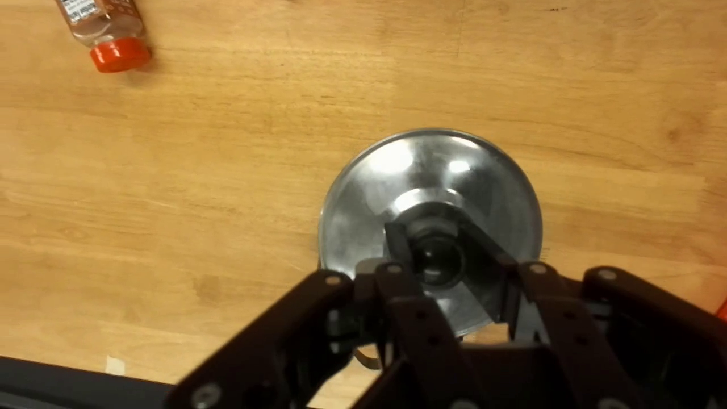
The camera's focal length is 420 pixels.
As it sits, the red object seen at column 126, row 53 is 0.040 m tall.
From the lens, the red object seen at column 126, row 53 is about 0.349 m away.
